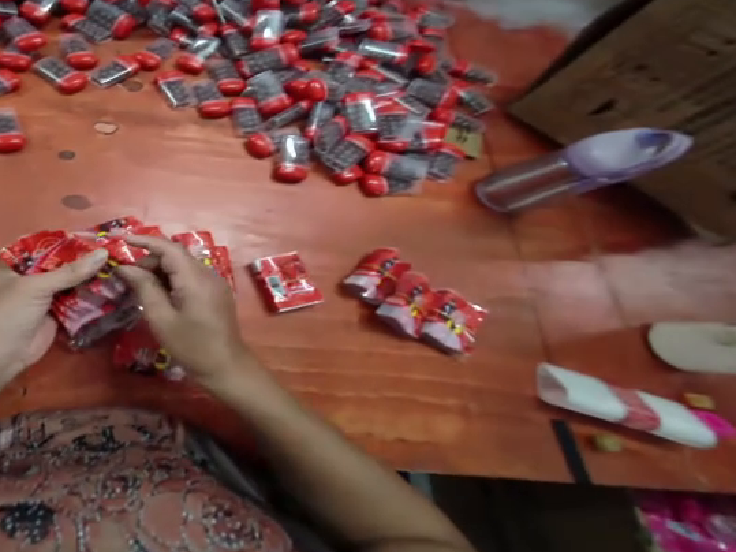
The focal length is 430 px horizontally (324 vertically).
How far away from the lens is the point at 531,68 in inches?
35.43

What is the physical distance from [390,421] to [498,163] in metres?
0.460

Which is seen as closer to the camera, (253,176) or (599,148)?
(253,176)

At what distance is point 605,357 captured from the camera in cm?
69.5

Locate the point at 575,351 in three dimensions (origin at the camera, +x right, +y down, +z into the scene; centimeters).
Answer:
(20.0, 9.8, 67.3)

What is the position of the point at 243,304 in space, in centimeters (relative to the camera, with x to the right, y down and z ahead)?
(-11.7, 4.5, 45.5)

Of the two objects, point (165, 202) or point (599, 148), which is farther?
point (599, 148)

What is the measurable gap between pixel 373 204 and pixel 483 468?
34.3cm

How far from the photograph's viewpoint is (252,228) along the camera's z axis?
1.548 feet

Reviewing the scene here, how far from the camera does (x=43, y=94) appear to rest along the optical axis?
0.366 metres

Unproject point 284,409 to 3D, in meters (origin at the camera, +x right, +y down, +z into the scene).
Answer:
(-0.056, 0.118, 0.326)

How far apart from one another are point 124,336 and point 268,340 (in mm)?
145

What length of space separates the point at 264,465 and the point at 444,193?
45.2 cm

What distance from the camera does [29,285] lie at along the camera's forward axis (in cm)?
22.6

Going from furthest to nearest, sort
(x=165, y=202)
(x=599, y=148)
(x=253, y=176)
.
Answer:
(x=599, y=148) > (x=253, y=176) > (x=165, y=202)

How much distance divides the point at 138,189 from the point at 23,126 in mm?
168

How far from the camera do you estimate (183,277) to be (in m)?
0.268

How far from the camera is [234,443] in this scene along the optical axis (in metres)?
0.384

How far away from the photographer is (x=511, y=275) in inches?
25.61

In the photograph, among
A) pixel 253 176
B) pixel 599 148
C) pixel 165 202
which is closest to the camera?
pixel 165 202

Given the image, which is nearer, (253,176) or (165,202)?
(165,202)

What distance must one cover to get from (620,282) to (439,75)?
1.363 ft

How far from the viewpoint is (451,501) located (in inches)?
38.15
